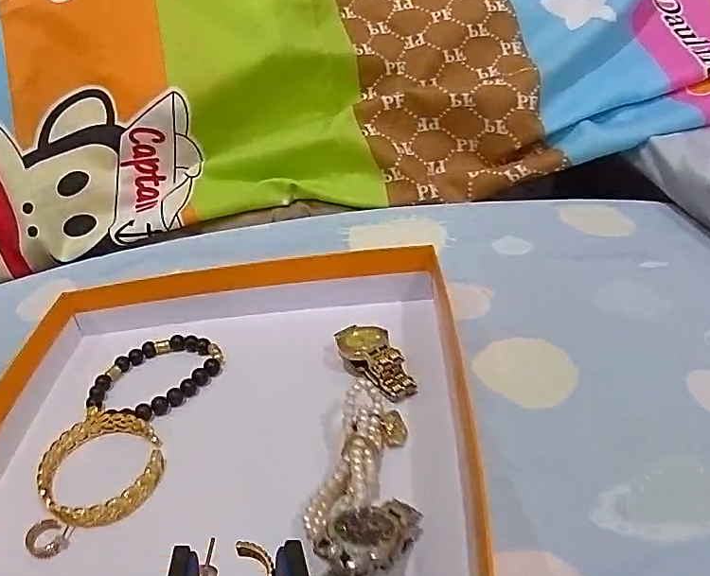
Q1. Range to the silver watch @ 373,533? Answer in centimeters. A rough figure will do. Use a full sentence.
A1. The depth of the silver watch @ 373,533 is 16 cm.

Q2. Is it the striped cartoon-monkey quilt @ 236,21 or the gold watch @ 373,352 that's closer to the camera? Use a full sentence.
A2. Of the striped cartoon-monkey quilt @ 236,21 and the gold watch @ 373,352, the one in front from the camera's view is the gold watch.

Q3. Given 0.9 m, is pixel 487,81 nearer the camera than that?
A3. yes

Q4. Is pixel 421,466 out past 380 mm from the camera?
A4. no

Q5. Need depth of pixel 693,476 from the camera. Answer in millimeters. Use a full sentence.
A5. Looking through the camera, pixel 693,476 is about 191 mm away.

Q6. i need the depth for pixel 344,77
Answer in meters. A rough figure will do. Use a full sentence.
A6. Pixel 344,77 sits 0.45 m from the camera.

